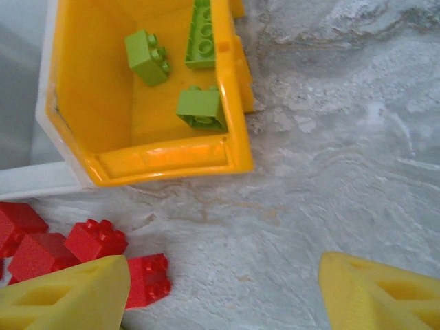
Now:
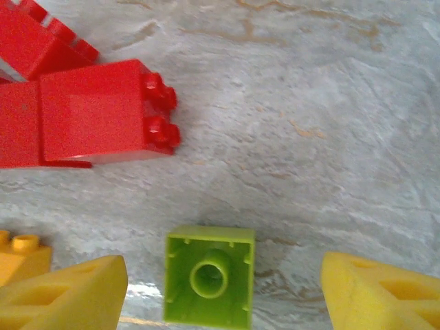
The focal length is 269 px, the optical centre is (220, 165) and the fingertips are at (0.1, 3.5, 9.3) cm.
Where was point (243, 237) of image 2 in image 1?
out of view
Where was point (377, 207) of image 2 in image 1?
[289, 326]
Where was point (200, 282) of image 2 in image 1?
out of view
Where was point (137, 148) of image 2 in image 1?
[143, 306]
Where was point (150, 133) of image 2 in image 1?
[150, 295]
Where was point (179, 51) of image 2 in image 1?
[168, 230]
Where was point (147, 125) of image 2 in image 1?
[147, 291]
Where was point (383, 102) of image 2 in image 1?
[284, 257]
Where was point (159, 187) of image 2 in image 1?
[162, 316]
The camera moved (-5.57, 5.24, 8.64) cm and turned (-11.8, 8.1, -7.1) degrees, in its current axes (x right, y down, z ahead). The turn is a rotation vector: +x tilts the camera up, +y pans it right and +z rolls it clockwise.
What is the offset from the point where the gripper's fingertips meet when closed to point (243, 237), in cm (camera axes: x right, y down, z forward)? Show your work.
Match in image 1: out of view, so can't triangulate
Depth by eye ≈ 10.0 cm
Right of the camera = (x − centre x) × depth / focal length = (243 − 220) × 10.0 / 269 = 0.9 cm
Down from the camera = (y − centre y) × depth / focal length = (237 − 165) × 10.0 / 269 = 2.7 cm
From the fingertips = (right, down, depth) − fingertips = (0.9, 2.7, 10.0) − (0.1, 3.5, 9.3) = (0.8, -0.8, 0.7) cm
Between the fingers? maybe
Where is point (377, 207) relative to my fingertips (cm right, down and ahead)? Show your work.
Match in image 1: (289, 326)
Lens distortion: small
With the camera's turn undone = (289, 326) rotated by (11.8, -8.1, 7.1) degrees = (230, 260)
Disparity in x = 230 − 377 = -147 px
Pixels from centre = 230 − 220 = 10 px
Depth = (focal length × move right − pixels from centre × move ahead) / disparity = (269 × (-5.57) − 10 × 8.64) / (-147) = (-1498.33 − 86.4) / (-147) = -1584.73 / (-147) = 10.8 cm
Right of the camera = (x − centre x) × depth / focal length = (377 − 220) × 10.8 / 269 = 6.3 cm
Down from the camera = (y − centre y) × depth / focal length = (207 − 165) × 10.8 / 269 = 1.7 cm
From the fingertips = (right, down, depth) − fingertips = (6.3, 1.7, 10.8) − (0.1, 3.5, 9.3) = (6.2, -1.8, 1.5) cm
Between the fingers? no
